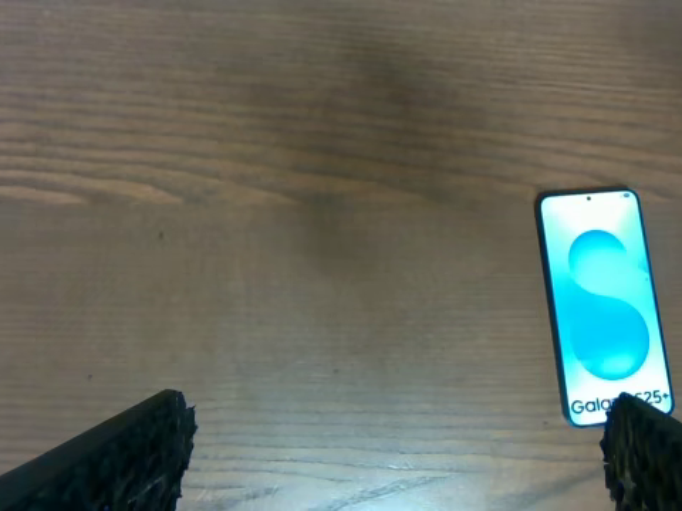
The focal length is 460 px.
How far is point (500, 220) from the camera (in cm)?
32.3
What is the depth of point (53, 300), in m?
0.285
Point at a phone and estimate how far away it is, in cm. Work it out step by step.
Pixel: (600, 284)
Edges: (550, 311), (655, 295)
Size in pixels = sqrt((655 - 550)^2 + (311 - 295)^2) = 106 px
Physical size ≈ 7.6 cm
Distance = focal length * physical size / size in pixels = 460 * 7.6 / 106 = 33.0 cm
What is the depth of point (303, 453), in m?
0.287
